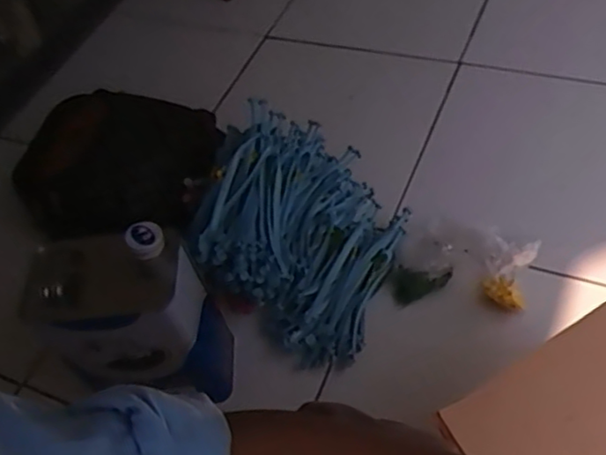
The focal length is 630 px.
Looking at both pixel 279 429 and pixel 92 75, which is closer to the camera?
pixel 279 429

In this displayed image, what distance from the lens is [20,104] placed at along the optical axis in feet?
3.356

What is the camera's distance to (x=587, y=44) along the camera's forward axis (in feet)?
4.058

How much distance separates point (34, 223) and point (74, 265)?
10.29 inches

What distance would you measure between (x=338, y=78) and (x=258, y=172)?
0.350 meters

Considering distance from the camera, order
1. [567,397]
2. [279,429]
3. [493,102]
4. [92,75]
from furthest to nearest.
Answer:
1. [92,75]
2. [493,102]
3. [567,397]
4. [279,429]

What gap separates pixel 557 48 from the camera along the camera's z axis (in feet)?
4.065

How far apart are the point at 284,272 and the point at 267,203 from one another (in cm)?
8.8

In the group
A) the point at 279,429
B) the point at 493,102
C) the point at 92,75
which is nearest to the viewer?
the point at 279,429

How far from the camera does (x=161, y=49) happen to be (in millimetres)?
1145

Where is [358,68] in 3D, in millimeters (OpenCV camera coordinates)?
(95, -270, 1070)

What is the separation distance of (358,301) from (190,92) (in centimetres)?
58.9

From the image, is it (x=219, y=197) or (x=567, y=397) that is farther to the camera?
(x=219, y=197)

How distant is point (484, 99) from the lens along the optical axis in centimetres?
102.6

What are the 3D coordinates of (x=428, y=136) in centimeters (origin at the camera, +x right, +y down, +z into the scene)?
(20.2, -14.7, 101.3)

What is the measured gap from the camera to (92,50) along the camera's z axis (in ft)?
3.674

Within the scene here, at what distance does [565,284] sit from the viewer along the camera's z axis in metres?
0.817

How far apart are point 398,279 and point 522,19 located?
674 mm

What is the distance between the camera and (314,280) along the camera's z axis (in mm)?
808

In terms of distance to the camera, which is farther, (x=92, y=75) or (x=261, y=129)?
(x=92, y=75)

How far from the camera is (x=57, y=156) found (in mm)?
838

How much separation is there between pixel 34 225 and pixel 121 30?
427mm

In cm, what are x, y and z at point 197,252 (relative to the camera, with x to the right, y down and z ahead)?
(-13.0, 3.1, 77.7)
